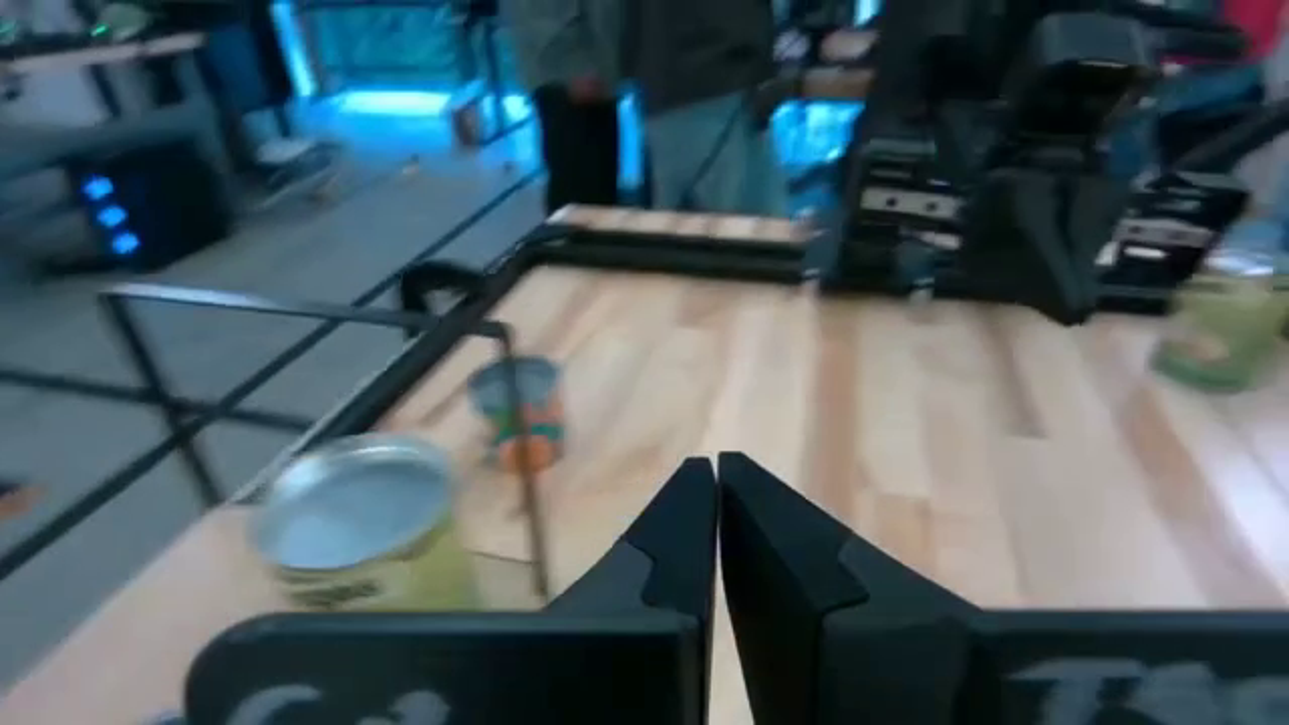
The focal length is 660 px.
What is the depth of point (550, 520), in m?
0.408
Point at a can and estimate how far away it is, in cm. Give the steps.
Pixel: (355, 540)
Edge pixels: (254, 521), (454, 521)
Size in the image = 454 - 254 = 200 px
Real size: about 6.5 cm
Distance = focal length * real size / size in the image = 660 * 6.5 / 200 = 21.4 cm
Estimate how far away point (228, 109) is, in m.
3.674
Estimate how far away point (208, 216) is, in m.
3.178
